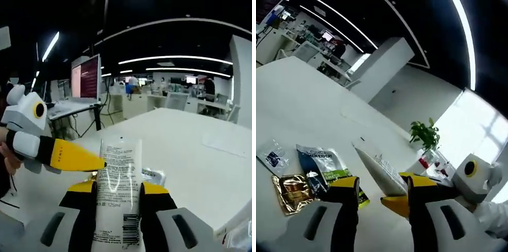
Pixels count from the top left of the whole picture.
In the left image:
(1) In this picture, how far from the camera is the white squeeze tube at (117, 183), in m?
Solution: about 0.094m
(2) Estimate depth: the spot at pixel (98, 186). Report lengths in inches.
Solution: about 3.6in
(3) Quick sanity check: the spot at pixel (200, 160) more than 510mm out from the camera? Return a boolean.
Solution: false
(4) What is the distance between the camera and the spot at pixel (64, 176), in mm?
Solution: about 242mm
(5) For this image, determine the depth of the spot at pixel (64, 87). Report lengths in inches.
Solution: about 172.0in
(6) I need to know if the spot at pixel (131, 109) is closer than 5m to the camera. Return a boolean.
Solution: true
